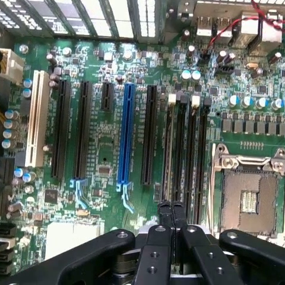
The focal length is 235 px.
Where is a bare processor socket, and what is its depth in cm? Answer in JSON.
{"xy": [251, 199], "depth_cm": 21.3}
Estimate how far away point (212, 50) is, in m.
0.22
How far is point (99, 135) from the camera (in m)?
0.22
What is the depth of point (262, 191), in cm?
21.2
